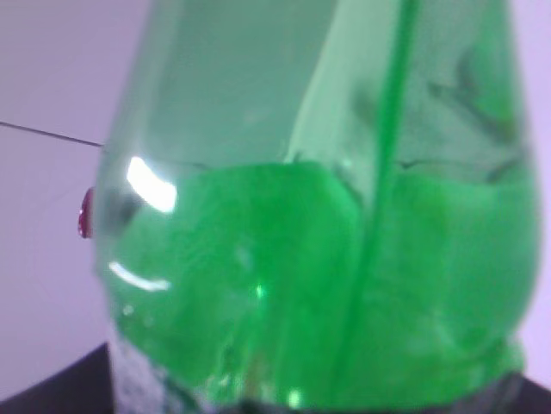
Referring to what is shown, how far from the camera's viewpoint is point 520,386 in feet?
0.23

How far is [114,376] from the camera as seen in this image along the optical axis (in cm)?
7.1

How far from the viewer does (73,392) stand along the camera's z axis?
0.07 metres

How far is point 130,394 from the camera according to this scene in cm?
6.6

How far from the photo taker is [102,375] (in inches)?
2.78
